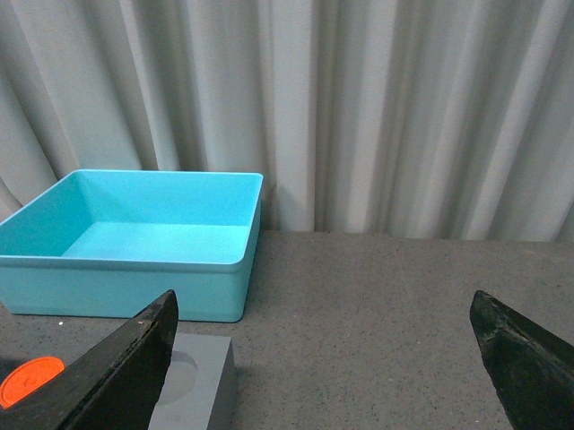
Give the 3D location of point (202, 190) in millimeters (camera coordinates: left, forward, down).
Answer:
(143, 599, -49)

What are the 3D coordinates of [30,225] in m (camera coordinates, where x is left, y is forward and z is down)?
(0.358, 0.491, 0.008)

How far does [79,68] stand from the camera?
1.645ft

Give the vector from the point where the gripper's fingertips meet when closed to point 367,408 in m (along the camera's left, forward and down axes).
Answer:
(-0.070, 0.248, 0.163)

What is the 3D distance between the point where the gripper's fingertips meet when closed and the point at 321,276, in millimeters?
425

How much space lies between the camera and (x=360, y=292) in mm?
489

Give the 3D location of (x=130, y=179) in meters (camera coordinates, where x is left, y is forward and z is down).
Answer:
(0.263, 0.595, -0.067)

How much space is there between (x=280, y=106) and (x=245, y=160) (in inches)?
4.53

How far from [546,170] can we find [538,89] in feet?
0.481

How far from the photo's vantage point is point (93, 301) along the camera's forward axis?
1.400 feet

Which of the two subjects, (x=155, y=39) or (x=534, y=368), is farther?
(x=155, y=39)

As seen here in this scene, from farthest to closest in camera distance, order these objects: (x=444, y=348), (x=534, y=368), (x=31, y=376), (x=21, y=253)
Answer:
1. (x=21, y=253)
2. (x=444, y=348)
3. (x=31, y=376)
4. (x=534, y=368)

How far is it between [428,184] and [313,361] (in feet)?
1.153

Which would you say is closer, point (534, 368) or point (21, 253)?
point (534, 368)

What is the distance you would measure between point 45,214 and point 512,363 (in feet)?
1.970

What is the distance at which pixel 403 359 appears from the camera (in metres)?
0.396

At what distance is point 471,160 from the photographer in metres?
0.576

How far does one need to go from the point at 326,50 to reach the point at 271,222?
299mm

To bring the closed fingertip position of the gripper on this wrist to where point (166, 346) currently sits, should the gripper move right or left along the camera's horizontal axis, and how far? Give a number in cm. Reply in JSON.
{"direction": "left", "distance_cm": 3.9}

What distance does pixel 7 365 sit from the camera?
0.386 m

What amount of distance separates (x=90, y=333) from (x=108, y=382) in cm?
42.5

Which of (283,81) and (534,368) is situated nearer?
(534,368)

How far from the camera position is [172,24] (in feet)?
1.664

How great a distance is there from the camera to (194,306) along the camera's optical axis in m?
0.425

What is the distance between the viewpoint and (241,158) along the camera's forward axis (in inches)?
23.28

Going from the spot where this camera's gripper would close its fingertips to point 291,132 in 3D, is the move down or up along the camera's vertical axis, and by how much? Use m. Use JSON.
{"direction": "up", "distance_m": 0.155}

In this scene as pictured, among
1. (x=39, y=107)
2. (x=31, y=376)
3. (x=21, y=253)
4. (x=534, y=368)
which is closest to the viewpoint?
(x=534, y=368)
